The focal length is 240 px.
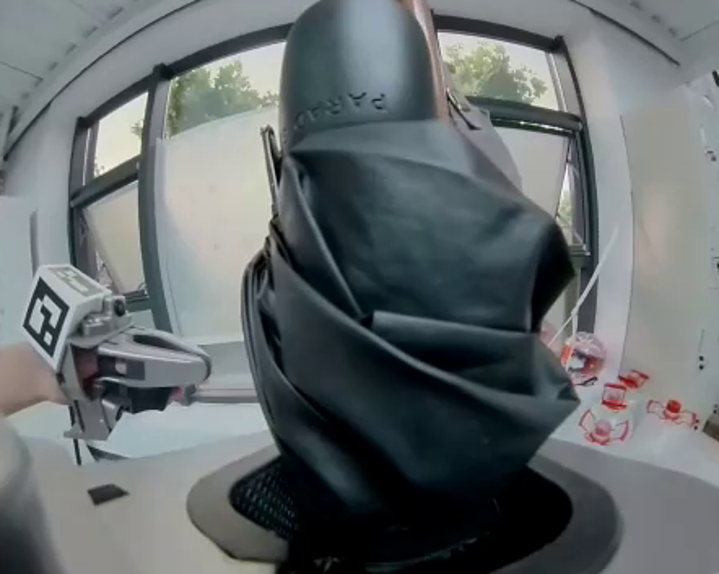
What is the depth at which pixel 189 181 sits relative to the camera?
128.7cm

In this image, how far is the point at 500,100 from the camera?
1.017 metres

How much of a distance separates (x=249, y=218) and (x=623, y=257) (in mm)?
1970

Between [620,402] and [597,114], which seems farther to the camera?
[597,114]

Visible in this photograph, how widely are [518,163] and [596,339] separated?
3.552 feet

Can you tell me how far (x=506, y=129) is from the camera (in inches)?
43.43

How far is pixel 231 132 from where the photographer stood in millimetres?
1235

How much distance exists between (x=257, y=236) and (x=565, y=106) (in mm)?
1989

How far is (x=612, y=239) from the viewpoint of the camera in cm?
89.0

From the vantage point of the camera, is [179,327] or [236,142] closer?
[236,142]

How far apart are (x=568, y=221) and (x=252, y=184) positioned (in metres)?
1.857

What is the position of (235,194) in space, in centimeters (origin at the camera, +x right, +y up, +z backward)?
(-68.2, 50.5, -127.5)

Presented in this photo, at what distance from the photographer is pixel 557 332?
1305 mm

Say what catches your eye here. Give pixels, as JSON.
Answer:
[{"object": "black folded umbrella", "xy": [399, 304]}]

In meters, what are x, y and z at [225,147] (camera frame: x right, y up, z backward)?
(-0.766, 0.782, -1.248)

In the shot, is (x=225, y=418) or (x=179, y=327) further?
(x=179, y=327)

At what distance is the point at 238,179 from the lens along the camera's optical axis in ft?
4.144

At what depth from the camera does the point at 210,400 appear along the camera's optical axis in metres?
1.347
